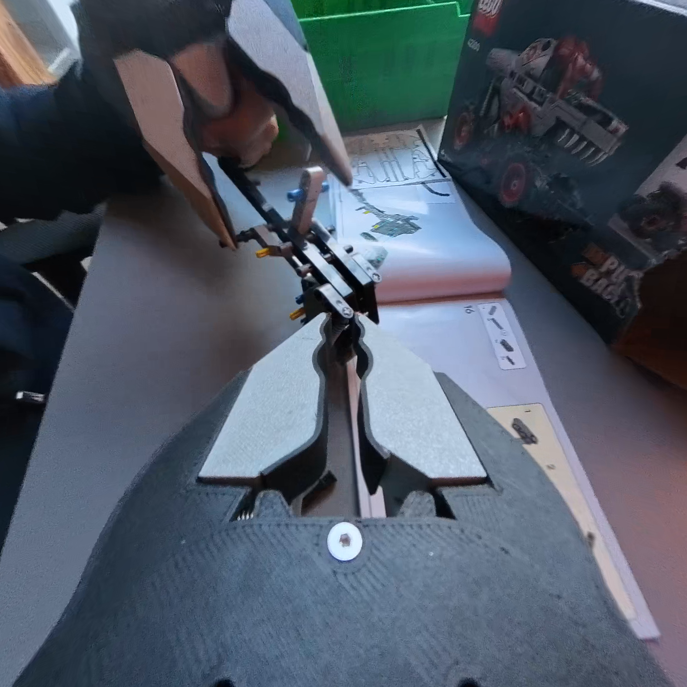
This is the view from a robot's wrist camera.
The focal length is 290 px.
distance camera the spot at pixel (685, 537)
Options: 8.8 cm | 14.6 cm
14.6 cm
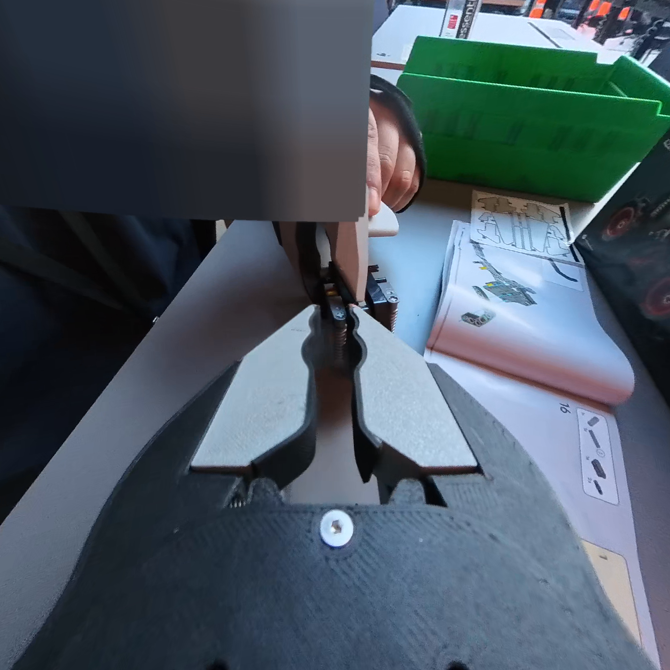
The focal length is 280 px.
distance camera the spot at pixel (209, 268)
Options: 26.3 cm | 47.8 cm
26.3 cm
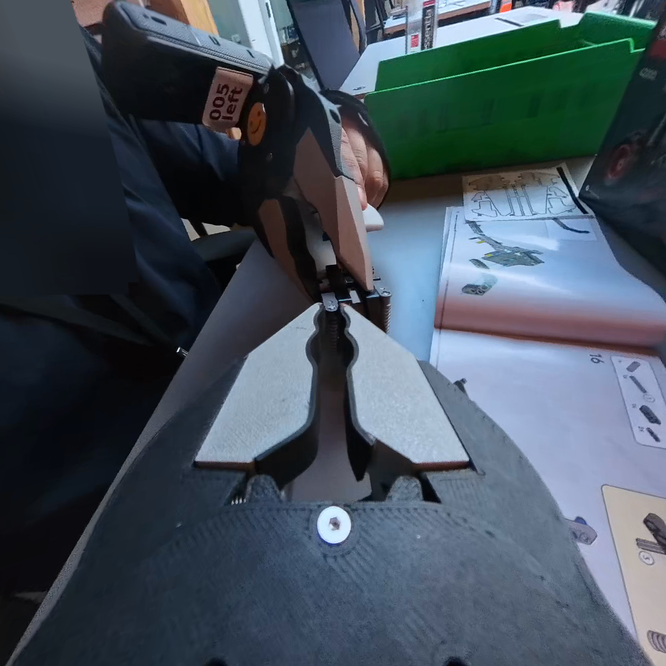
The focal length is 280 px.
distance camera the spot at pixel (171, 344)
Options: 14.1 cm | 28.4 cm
28.4 cm
